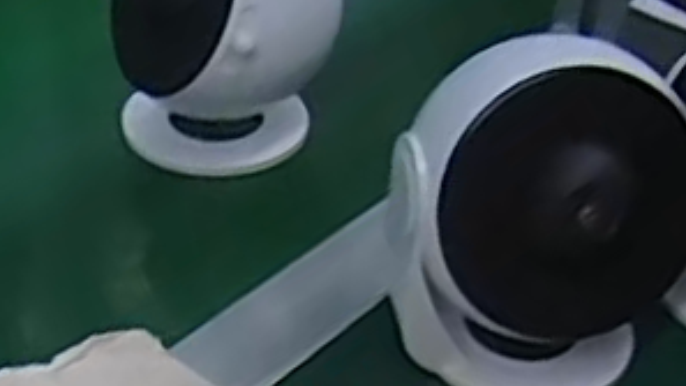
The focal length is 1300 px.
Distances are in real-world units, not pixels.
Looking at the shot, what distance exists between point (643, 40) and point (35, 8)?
0.545 m

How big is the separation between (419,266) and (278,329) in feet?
0.630

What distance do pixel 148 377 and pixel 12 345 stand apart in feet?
3.151

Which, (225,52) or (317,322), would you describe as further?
(317,322)

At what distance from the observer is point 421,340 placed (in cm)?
48.3

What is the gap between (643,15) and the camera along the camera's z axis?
585 millimetres

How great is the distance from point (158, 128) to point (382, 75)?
1124mm

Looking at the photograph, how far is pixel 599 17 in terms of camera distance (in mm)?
626

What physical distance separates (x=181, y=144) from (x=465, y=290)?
0.657ft

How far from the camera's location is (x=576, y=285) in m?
0.445

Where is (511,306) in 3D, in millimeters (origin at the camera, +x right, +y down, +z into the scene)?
(58, 39, 445)

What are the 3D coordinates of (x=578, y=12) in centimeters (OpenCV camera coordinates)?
(11.7, -9.0, 63.9)

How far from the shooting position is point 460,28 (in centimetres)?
162.5

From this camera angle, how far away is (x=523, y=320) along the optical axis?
0.446 m

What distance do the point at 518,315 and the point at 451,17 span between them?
48.20 inches

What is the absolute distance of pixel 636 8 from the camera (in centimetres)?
58.8

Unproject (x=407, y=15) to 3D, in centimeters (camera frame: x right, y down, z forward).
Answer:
(8.3, -22.9, 166.3)

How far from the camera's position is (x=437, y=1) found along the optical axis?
1.626m

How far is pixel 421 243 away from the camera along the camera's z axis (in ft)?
1.481
